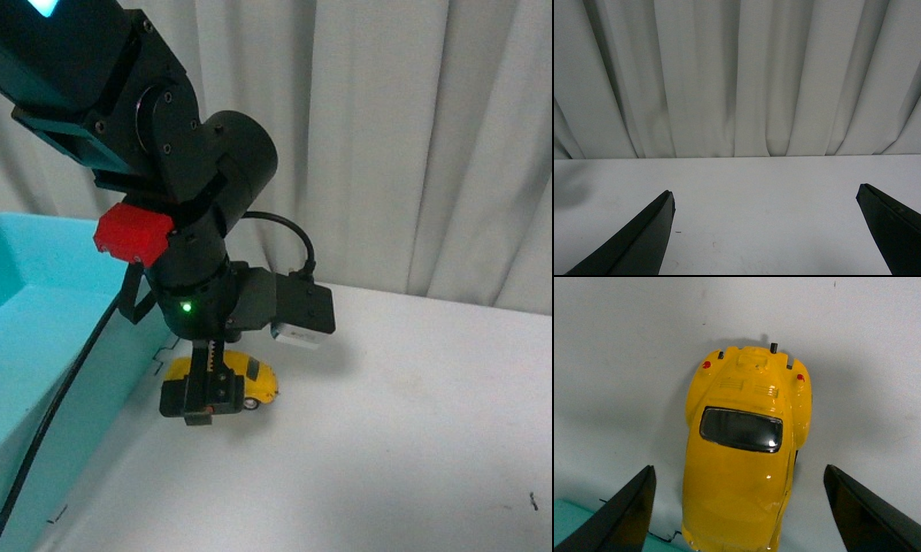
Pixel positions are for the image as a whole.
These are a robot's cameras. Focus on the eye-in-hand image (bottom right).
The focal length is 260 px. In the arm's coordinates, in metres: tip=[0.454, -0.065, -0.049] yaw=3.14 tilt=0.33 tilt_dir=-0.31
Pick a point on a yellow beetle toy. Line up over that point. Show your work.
Yellow beetle toy: pixel (741, 461)
Spot straight below the gripper: (734, 467)
Error right in the image ≈ 0.005 m
Error up in the image ≈ 0.015 m
Image right, in the arm's axes = (cos(yaw), sin(yaw)) = (cos(3.14), sin(3.14)) = (-1.000, 0.002)
Image up, in the arm's axes = (-sin(yaw), cos(yaw)) = (-0.002, -1.000)
Move = error right · image right + error up · image up = 0.005 · (-1.000, 0.002) + 0.015 · (-0.002, -1.000) = (-0.005, -0.015) m
New position = tip + move = (0.454, -0.065) + (-0.005, -0.015) = (0.449, -0.080) m
Distance to move = √((-0.005)² + (-0.015)²) = 0.016 m
Lined up already (within 0.02 m)? 0.016 < 0.02, so yes
